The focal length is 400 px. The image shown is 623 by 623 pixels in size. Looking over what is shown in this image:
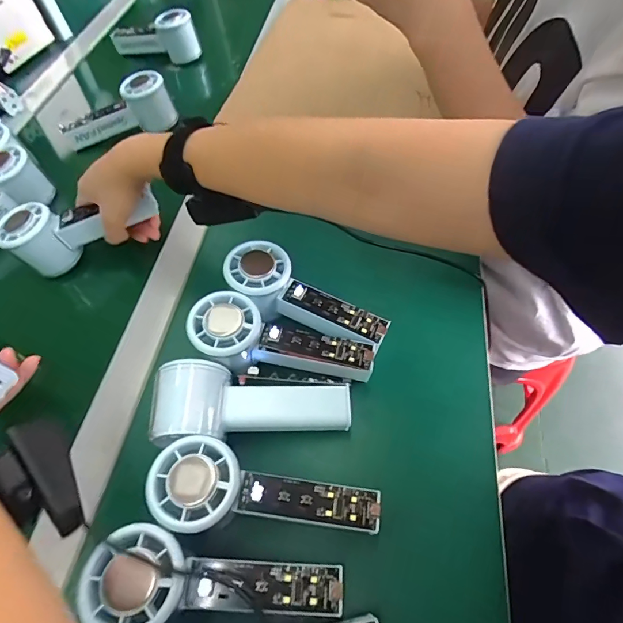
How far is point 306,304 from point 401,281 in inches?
4.05

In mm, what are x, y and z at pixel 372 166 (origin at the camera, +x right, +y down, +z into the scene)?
(36, -85, 238)

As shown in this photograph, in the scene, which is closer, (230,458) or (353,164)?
(353,164)

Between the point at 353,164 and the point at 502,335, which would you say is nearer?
the point at 353,164

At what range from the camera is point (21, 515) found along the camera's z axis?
9.36 inches

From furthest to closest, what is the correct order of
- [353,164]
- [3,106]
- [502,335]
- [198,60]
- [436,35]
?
[198,60] → [3,106] → [502,335] → [436,35] → [353,164]

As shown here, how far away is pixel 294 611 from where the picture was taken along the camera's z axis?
0.793ft

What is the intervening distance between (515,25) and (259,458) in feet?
1.472

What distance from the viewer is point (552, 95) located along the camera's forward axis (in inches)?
14.07

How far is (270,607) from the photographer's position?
0.242 m

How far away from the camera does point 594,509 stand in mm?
365

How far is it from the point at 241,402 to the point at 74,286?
0.287 meters

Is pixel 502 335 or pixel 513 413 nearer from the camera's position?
pixel 502 335

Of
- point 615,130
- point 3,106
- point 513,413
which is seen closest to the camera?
point 615,130

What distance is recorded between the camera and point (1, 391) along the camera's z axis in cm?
30.7

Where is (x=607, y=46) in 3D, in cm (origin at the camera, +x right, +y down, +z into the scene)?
(20.3, -18.2, 27.7)

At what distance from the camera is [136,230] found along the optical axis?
0.441 m

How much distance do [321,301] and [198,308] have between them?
0.104 metres

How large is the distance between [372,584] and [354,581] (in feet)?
0.043

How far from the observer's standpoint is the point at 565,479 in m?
0.438

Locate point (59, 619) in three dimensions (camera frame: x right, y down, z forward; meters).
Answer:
(-0.108, 0.132, 0.173)

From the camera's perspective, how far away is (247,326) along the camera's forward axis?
0.322 m

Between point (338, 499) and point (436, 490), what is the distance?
8.8 cm
